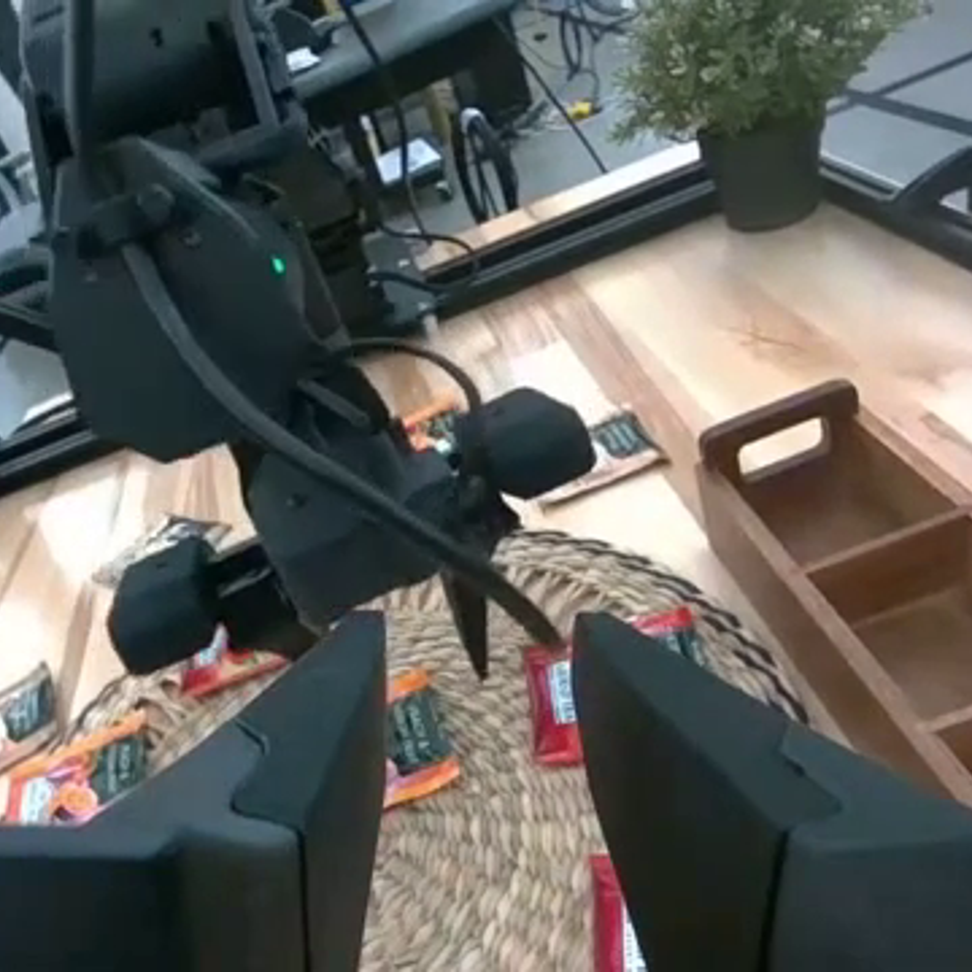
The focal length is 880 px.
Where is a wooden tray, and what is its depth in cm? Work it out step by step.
Pixel: (949, 652)
Endpoints: (806, 676), (965, 496)
Apparent span = √((965 - 806)² + (676 - 496)²) = 240 px
Physical span ≈ 8.9 cm
Depth = focal length · physical span / apparent span = 880 · 8.9 / 240 = 32.6 cm
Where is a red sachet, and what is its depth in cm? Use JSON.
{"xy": [606, 930], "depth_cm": 28.7}
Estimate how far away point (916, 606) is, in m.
0.338
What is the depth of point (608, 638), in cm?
9.6
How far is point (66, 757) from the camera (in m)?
0.445
